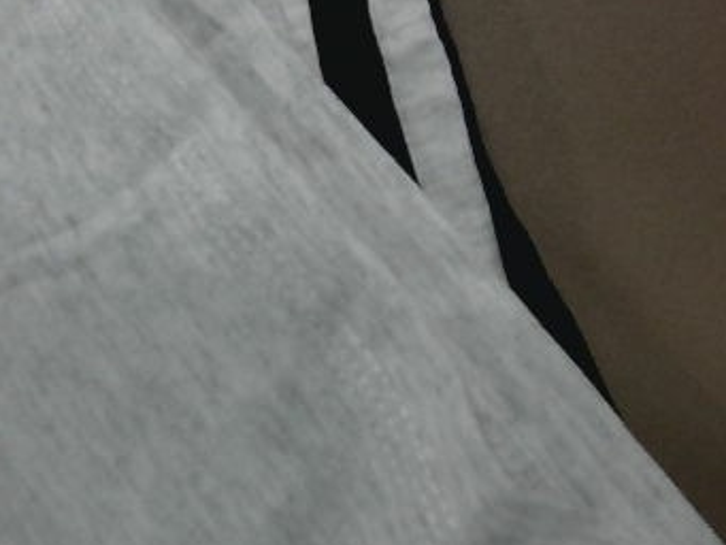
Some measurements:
estimated 3D distance, point 567,216 to point 192,439 = 3.0 inches.
range to point 145,296 = 6.9 inches.
point 345,446 range from camera = 6.7 inches.
